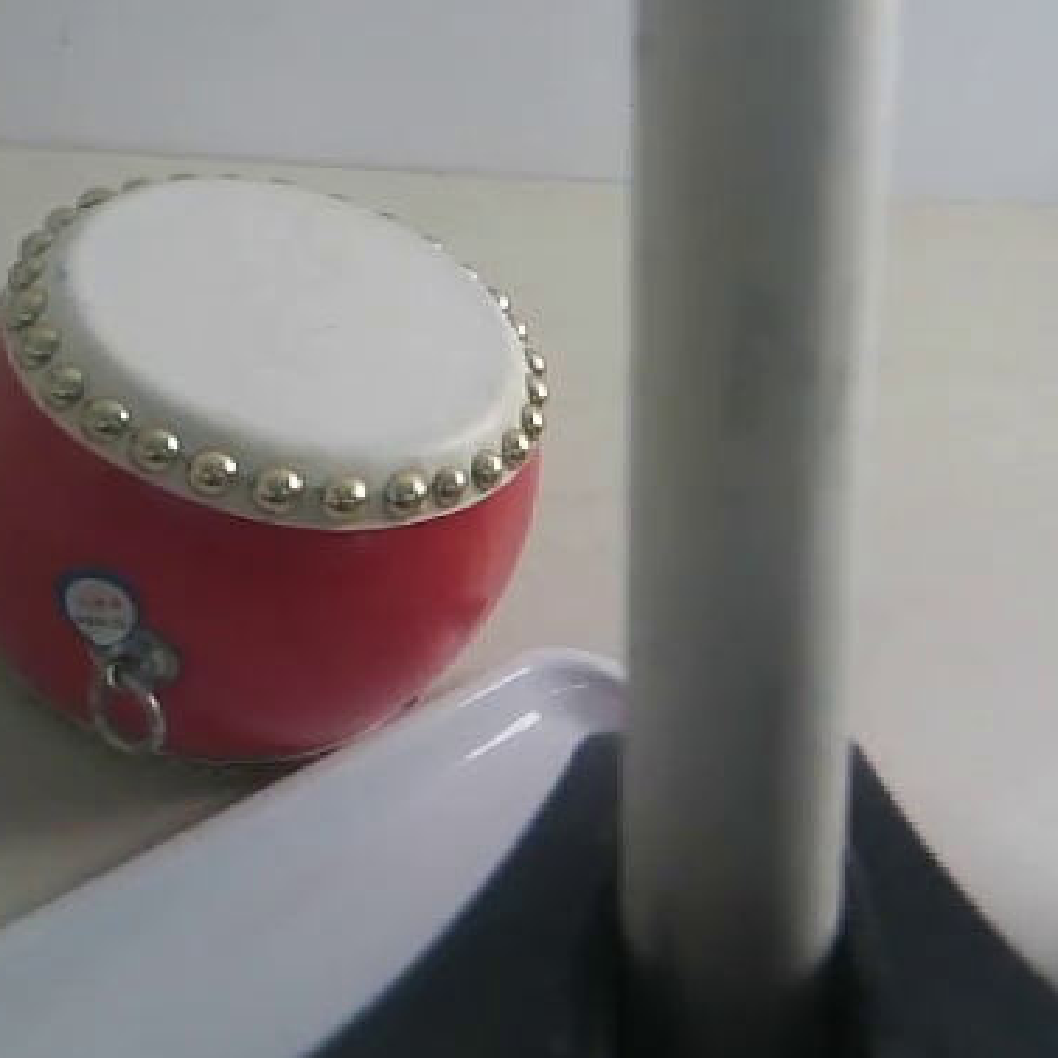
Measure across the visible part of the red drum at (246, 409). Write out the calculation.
Physical span ≈ 15.4 cm
Opposite edges: (198, 755), (279, 183)
Span in the image = √((279 − 198)² + (755 − 183)²) = 578 px
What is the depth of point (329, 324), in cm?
34.5
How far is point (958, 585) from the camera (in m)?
0.56
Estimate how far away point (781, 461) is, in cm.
6.9
